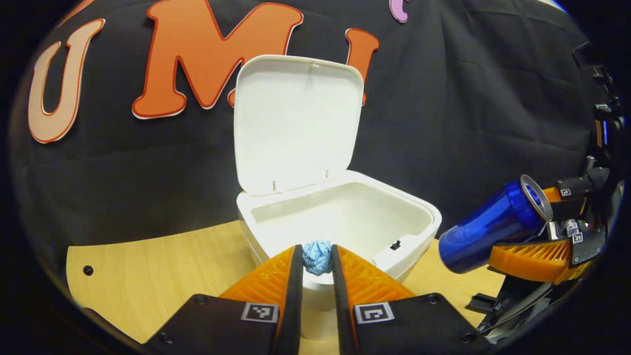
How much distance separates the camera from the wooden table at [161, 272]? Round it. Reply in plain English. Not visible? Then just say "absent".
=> 35 cm, roughly.
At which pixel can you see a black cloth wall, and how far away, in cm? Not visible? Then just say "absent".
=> [483, 104], 60 cm
